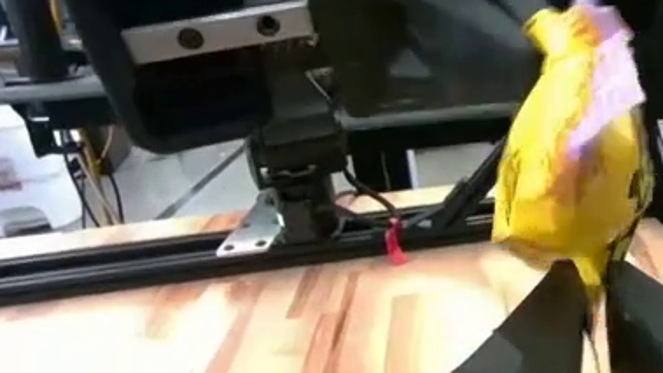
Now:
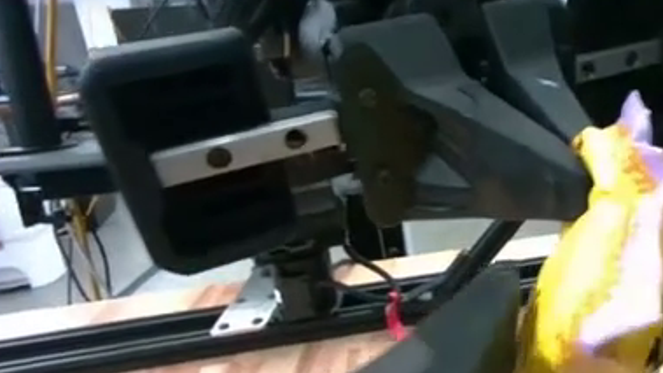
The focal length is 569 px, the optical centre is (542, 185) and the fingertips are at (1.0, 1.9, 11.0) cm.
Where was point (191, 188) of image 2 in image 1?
[165, 68]
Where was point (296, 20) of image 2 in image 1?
out of view
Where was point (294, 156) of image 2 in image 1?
[268, 44]
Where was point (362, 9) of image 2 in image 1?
out of view
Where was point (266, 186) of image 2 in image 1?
[242, 74]
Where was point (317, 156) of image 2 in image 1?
[292, 47]
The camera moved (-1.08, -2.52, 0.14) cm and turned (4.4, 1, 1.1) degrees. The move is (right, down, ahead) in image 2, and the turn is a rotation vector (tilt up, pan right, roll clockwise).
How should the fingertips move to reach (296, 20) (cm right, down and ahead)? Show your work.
In image 1: out of view, so can't triangulate
Depth by eye ≈ 27.8 cm
Right of the camera = (x - centre x) · depth / focal length = (296 - 542) · 27.8 / 569 = -12.0 cm
Down from the camera = (y - centre y) · depth / focal length = (20 - 185) · 27.8 / 569 = -8.1 cm
Offset = (right, down, depth) - fingertips = (-12.0, -8.1, 27.8) - (1.0, 1.9, 11.0) = (-13.0, -10.0, 16.8) cm
Between the fingers? no
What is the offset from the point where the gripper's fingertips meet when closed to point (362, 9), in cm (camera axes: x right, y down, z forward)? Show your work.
In image 1: out of view, so can't triangulate
Depth by eye ≈ 18.7 cm
Right of the camera = (x - centre x) · depth / focal length = (362 - 542) · 18.7 / 569 = -5.9 cm
Down from the camera = (y - centre y) · depth / focal length = (9 - 185) · 18.7 / 569 = -5.8 cm
Offset = (right, down, depth) - fingertips = (-5.9, -5.8, 18.7) - (1.0, 1.9, 11.0) = (-6.9, -7.7, 7.7) cm
Between the fingers? no
